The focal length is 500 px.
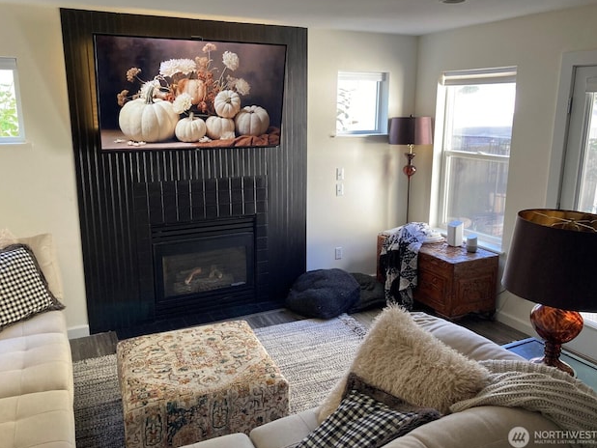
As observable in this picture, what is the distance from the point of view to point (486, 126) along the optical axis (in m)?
4.06

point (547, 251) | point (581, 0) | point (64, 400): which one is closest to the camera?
point (547, 251)

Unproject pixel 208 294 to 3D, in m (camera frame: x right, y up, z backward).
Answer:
(-0.74, -0.58, -4.10)

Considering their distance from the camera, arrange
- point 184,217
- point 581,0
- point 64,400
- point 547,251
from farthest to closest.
point 184,217, point 581,0, point 64,400, point 547,251

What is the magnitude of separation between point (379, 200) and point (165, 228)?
1.99 m

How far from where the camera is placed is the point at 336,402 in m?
1.86

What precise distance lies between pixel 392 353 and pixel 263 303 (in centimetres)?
260

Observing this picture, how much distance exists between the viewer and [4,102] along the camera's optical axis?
3.28 m

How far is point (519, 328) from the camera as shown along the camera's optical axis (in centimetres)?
375

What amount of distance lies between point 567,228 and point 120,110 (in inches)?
108

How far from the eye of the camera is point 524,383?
1.47m

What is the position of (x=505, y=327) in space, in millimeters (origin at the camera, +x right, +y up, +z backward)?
(1582, -793, -3806)

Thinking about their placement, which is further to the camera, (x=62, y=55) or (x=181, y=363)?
(x=62, y=55)

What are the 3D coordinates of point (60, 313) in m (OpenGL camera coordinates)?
(-1.39, -0.52, -2.92)

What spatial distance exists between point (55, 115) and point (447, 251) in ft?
9.92

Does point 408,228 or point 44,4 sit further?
point 408,228

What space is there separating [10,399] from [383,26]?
352 cm

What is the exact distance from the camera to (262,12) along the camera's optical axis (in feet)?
11.1

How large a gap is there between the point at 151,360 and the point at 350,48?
302cm

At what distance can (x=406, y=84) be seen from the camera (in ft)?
15.0

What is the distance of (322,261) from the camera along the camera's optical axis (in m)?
4.52

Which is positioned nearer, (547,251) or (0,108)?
(547,251)

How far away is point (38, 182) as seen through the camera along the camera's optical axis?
336 centimetres
